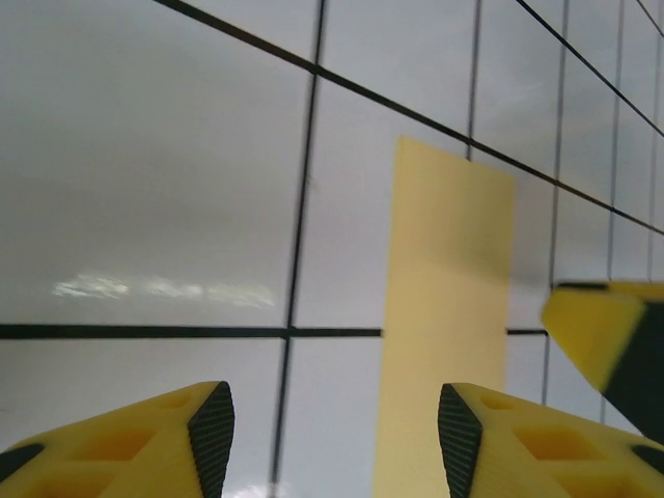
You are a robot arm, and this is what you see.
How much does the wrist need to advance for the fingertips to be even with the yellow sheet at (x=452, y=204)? 0.128 m
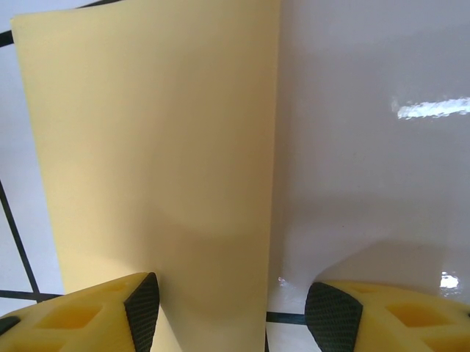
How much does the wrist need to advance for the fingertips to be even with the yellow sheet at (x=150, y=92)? 0.010 m
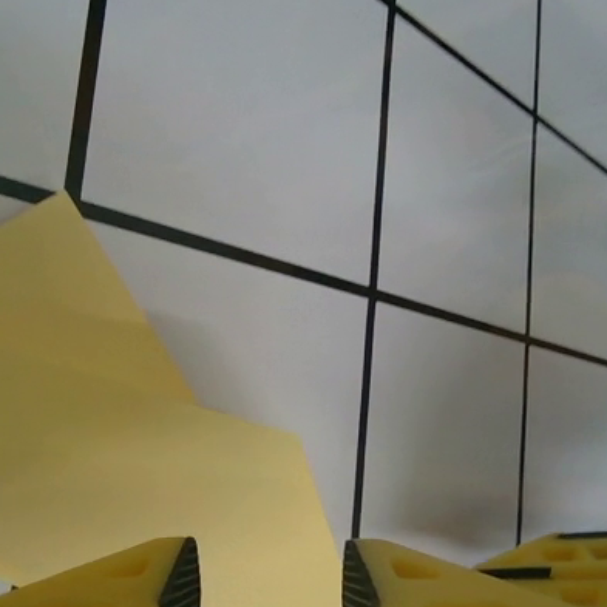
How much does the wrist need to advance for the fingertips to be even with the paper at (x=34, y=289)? 0.049 m
